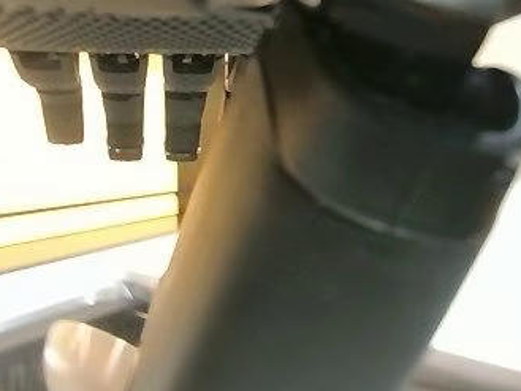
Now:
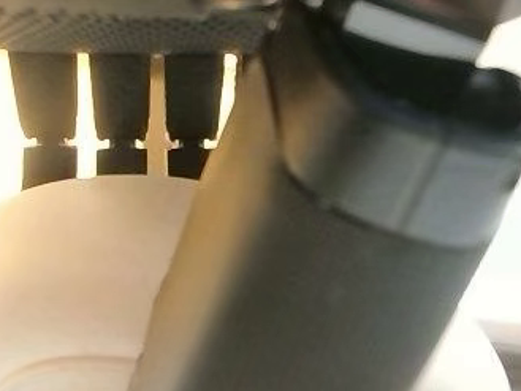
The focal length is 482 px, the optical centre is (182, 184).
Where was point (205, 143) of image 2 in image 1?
hidden
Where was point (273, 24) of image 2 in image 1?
on the gripper
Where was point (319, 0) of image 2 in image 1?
on the gripper
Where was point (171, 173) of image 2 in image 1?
hidden
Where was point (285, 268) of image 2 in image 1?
on the gripper
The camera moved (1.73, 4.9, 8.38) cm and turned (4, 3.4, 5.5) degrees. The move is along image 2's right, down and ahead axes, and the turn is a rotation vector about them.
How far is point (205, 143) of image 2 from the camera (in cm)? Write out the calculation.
In image 1: hidden, so can't triangulate
Depth ≈ 13.5 cm
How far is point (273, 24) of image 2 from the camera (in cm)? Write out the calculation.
In image 1: it moves with the camera, so can't triangulate
Depth ≈ 6.1 cm
